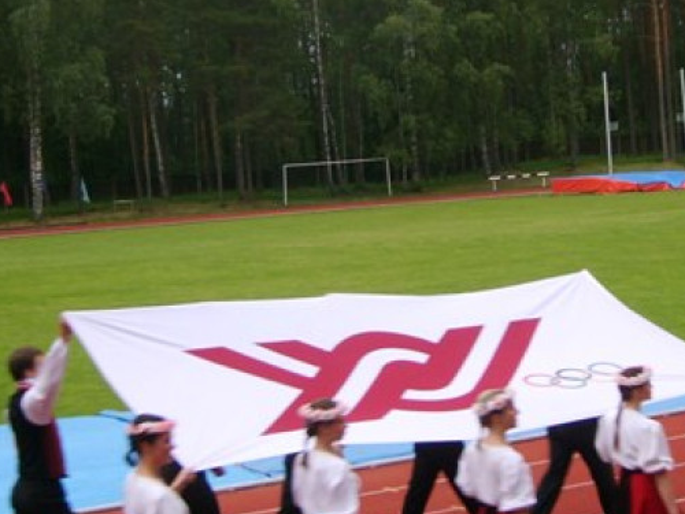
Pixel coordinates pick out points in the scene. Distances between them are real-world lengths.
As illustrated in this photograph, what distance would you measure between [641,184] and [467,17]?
14.4m

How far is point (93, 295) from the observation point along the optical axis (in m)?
25.1

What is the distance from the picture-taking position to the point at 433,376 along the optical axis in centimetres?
887

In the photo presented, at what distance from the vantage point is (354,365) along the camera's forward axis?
8.77 metres

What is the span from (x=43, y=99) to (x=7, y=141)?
45.3ft

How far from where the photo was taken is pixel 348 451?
11960 mm

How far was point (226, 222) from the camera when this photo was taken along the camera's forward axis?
1913 inches

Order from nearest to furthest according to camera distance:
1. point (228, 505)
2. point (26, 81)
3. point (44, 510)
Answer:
point (44, 510) → point (228, 505) → point (26, 81)

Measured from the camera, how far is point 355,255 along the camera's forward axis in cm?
3087

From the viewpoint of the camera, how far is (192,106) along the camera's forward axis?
74.4 metres

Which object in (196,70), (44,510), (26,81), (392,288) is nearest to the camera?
(44,510)

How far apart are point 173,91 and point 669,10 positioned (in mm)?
27315

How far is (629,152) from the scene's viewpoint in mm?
77099

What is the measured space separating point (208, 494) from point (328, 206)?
49.5m

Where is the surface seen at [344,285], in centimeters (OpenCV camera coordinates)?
(4, 54, 2483)

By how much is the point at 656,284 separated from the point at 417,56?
3979 cm

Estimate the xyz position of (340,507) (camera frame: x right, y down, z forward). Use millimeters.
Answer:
(-11, 1253, 6576)

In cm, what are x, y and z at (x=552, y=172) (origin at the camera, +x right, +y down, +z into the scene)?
(1049, -424, 6591)

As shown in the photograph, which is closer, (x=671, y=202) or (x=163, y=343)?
(x=163, y=343)

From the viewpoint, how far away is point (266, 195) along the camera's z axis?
66825mm

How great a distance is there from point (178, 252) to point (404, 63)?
29026mm

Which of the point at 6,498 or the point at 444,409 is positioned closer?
the point at 444,409

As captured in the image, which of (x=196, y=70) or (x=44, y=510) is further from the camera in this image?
(x=196, y=70)
